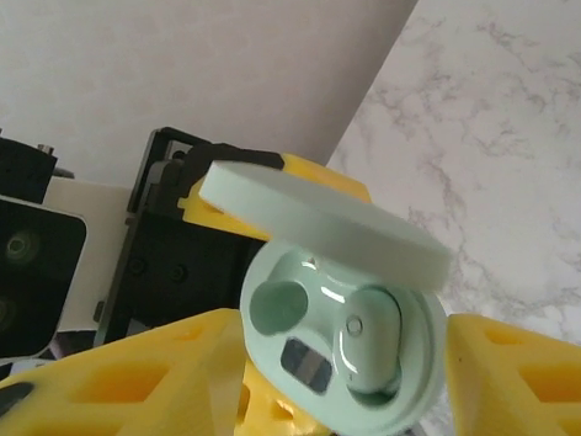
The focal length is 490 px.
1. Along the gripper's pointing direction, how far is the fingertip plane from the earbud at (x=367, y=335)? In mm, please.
6 millimetres.
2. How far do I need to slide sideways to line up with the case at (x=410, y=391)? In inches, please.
0.5 inches right.
